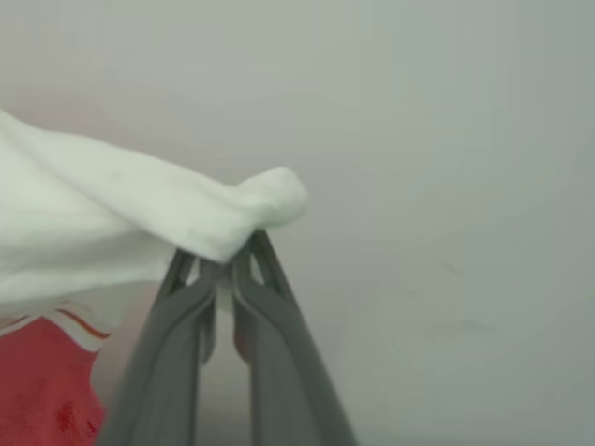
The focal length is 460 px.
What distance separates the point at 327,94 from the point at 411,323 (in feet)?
0.631

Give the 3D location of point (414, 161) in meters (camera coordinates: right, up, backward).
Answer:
(0.070, 0.038, -0.291)

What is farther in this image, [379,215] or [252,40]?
[379,215]

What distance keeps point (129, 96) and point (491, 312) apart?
0.965 feet

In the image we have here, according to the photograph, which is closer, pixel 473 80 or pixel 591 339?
pixel 473 80

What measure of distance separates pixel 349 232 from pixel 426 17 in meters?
0.139

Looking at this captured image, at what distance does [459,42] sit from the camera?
25.3 cm

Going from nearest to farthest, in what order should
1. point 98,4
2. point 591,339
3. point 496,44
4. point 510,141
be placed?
point 98,4, point 496,44, point 510,141, point 591,339

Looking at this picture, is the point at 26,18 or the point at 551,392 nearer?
the point at 26,18

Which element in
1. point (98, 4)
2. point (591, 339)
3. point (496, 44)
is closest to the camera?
point (98, 4)

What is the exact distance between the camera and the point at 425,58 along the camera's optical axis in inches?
10.12

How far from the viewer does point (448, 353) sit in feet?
1.260

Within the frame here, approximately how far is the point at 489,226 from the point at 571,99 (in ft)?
0.287

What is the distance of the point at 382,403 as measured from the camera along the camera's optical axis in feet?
1.378

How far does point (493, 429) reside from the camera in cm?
43.8

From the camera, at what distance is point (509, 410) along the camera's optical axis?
1.388 feet

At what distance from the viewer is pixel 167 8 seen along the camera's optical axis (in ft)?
0.769

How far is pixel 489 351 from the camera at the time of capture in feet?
1.258

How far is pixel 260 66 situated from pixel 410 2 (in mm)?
83

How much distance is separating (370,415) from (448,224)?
0.206m

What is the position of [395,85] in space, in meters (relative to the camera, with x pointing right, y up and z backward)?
(0.054, 0.077, -0.264)

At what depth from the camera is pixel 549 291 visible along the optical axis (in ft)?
1.148

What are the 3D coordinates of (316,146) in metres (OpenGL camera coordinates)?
(0.011, 0.047, -0.283)
